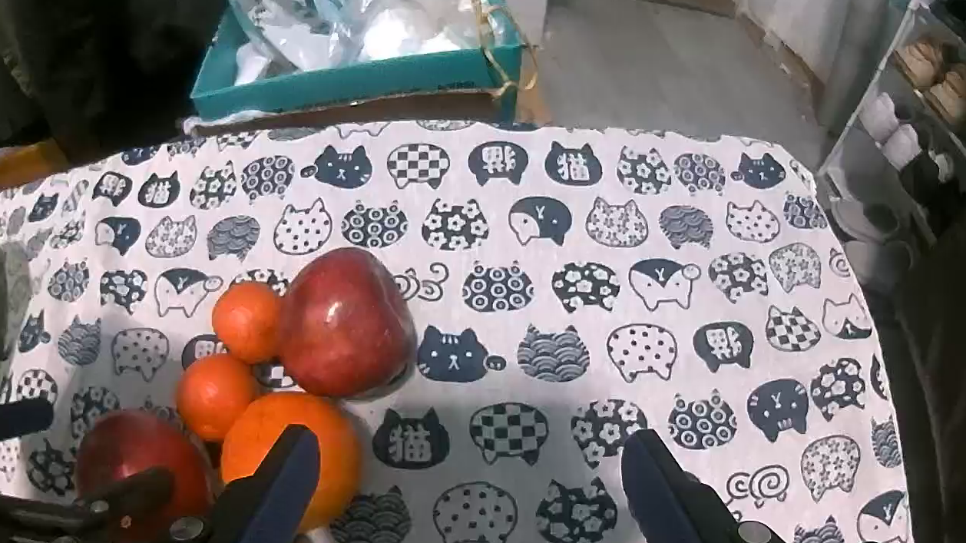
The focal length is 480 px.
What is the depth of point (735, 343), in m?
0.25
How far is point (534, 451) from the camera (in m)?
0.23
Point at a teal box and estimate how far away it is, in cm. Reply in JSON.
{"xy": [443, 70], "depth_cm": 42.3}
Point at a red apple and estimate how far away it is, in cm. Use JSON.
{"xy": [345, 323], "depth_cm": 19.6}
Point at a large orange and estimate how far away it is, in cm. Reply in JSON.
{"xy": [272, 413], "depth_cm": 18.9}
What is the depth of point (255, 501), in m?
0.08
